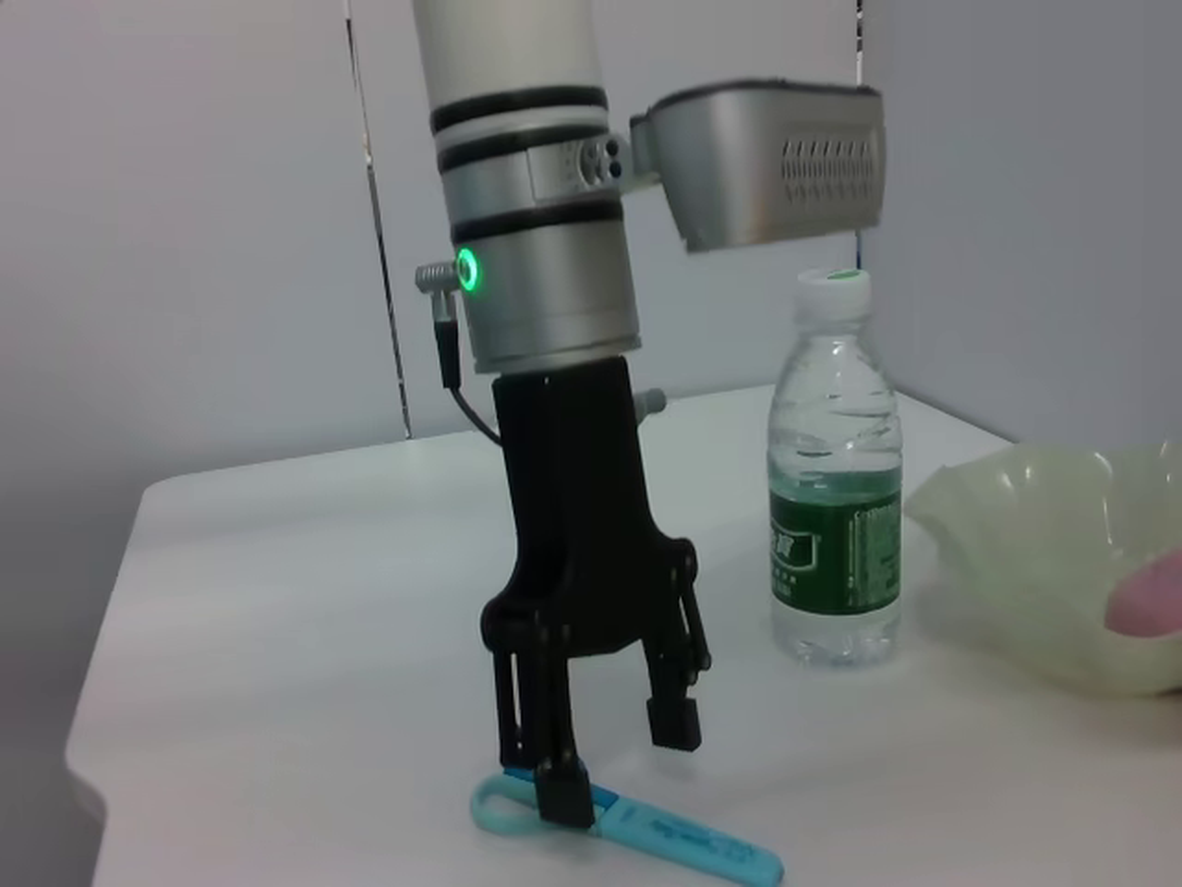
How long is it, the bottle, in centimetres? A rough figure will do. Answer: 18 cm
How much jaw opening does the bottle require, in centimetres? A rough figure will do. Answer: 6 cm
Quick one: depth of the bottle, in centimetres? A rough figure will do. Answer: 48 cm
